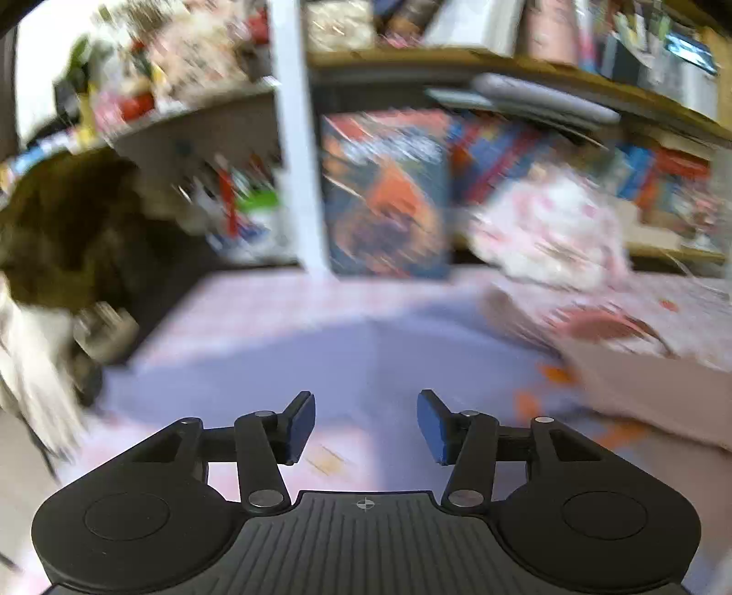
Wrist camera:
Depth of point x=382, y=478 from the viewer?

about 22.0 cm

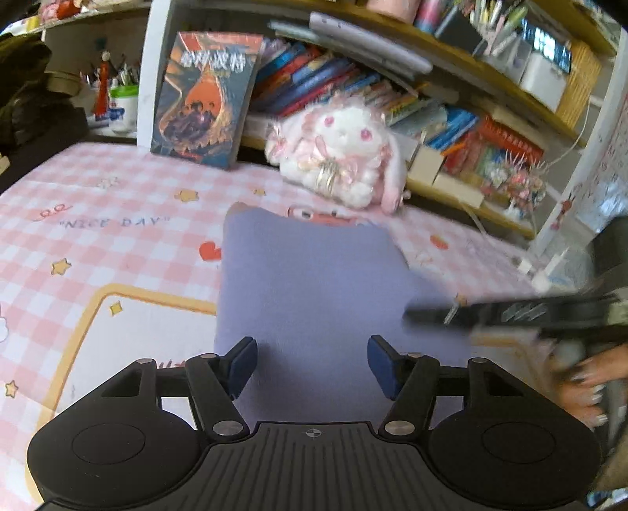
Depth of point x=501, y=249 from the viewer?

about 53.8 cm

